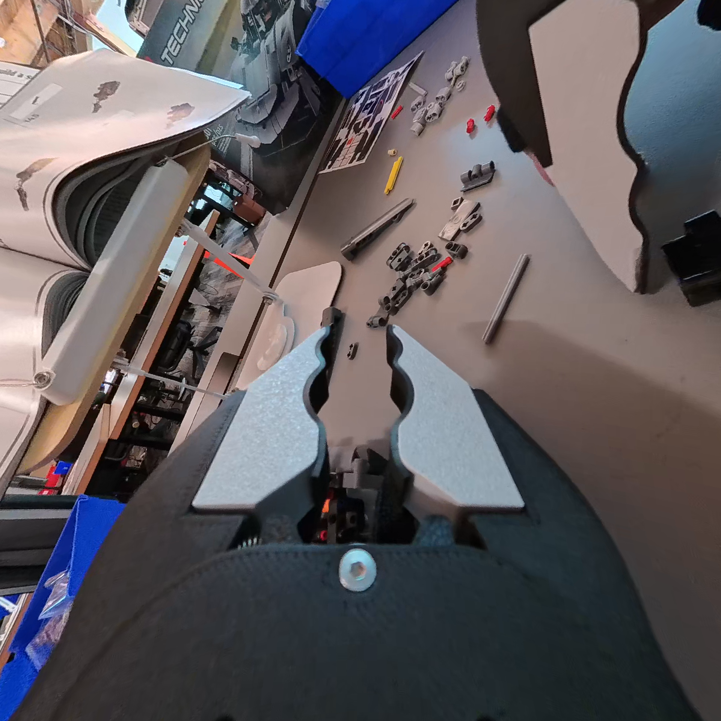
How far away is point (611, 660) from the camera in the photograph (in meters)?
0.04

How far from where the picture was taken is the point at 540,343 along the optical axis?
0.15m

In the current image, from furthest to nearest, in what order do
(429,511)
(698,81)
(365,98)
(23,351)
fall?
(365,98) → (23,351) → (698,81) → (429,511)

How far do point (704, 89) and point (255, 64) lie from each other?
58.1 centimetres

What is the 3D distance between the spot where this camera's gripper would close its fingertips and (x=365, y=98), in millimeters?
503

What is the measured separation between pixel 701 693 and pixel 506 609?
106mm

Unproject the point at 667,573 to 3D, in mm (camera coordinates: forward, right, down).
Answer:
(100, 101, 70)

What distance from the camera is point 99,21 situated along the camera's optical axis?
4.68 metres

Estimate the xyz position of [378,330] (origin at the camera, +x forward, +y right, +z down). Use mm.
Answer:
(252, 15, -25)

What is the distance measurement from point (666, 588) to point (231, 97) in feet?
1.42

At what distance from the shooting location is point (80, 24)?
4.71m

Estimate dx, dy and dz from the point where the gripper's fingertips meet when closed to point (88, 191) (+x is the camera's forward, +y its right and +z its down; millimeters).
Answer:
(66, -196, -107)

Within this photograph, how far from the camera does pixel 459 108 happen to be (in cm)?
27.9

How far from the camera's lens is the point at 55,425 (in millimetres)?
219

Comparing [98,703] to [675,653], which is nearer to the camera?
[98,703]

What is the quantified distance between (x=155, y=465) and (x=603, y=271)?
14.449ft

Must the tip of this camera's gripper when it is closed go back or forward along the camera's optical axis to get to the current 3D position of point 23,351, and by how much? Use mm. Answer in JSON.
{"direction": "forward", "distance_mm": 60}

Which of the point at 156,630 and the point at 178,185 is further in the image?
the point at 178,185

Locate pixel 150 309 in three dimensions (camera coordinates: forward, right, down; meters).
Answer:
(2.832, -1.970, -0.476)

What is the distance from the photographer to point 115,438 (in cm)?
139.1

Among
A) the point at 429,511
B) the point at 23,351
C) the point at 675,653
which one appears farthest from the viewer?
the point at 23,351

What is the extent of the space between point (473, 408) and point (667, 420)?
85 millimetres

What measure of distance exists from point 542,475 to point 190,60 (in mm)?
655

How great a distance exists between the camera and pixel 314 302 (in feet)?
1.13

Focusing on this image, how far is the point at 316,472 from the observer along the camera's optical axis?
0.232 ft

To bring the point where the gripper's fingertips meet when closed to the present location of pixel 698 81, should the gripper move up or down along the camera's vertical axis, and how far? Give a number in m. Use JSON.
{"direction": "up", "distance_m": 0.118}

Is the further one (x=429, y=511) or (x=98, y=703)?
(x=429, y=511)
